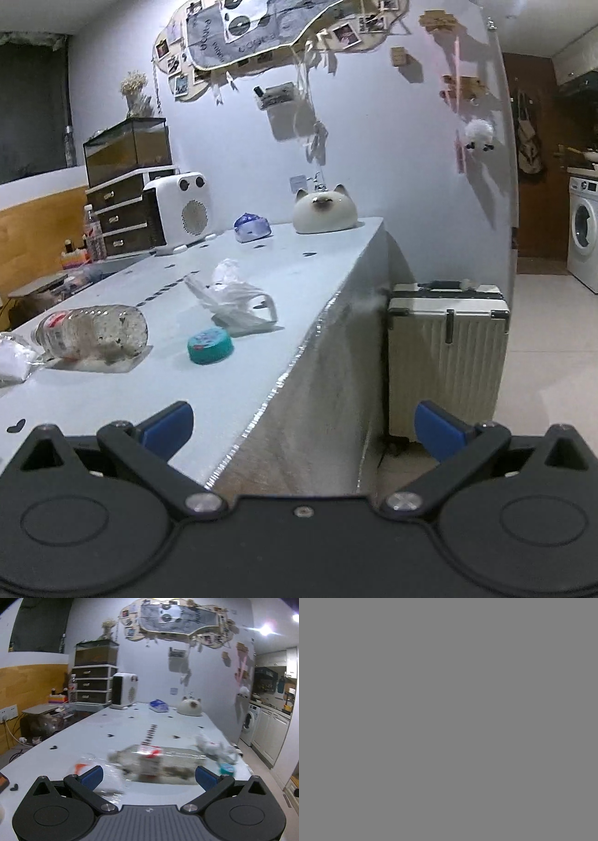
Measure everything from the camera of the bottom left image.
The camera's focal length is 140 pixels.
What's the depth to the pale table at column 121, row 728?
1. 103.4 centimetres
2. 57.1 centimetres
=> 2
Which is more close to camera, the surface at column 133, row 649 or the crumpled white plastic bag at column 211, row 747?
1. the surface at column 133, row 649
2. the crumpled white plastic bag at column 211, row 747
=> 2
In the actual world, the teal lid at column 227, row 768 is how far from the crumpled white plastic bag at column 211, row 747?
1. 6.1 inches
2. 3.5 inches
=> 2
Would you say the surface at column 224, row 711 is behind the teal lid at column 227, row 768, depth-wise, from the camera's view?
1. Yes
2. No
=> 1
